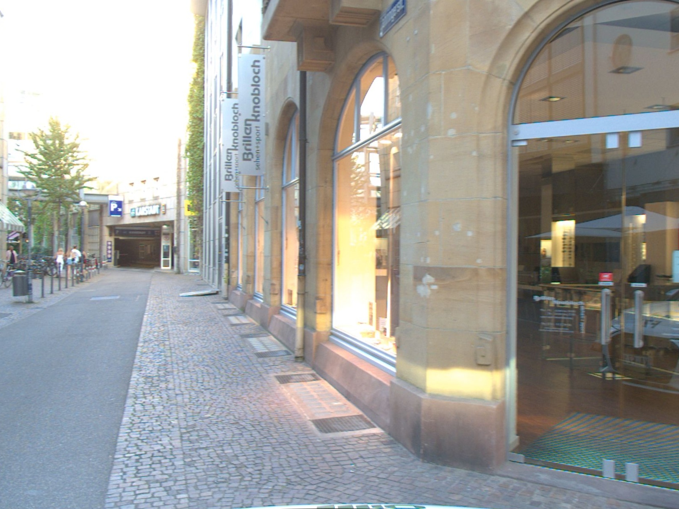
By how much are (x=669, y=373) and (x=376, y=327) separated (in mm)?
3659

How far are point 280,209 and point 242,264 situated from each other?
26.0 feet

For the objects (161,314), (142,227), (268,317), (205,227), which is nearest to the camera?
(268,317)

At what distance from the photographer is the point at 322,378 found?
805cm

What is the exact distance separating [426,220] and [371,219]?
3717 millimetres

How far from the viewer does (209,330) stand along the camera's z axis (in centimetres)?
1285

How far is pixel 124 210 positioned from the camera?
50992mm

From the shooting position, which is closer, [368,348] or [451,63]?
[451,63]

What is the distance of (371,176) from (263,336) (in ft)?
13.6

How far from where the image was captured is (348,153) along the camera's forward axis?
812 centimetres

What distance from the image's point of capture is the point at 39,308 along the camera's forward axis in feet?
64.5

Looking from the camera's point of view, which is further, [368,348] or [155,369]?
[155,369]

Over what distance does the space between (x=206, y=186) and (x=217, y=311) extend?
650 inches

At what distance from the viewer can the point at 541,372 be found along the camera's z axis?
27.7 ft

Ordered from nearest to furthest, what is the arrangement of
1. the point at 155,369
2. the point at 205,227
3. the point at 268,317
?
the point at 155,369
the point at 268,317
the point at 205,227

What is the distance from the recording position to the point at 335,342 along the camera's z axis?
842 cm

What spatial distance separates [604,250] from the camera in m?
18.9

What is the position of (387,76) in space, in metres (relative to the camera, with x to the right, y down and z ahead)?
(0.46, -1.62, 6.56)

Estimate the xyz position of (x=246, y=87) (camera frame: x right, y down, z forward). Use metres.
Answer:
(-1.72, -2.96, 12.71)

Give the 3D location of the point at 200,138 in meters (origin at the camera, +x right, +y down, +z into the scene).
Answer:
(-6.87, -5.46, 33.63)

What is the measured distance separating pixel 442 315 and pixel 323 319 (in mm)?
3892

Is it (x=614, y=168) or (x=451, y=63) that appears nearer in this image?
(x=451, y=63)

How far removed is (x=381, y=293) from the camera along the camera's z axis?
9.18 meters
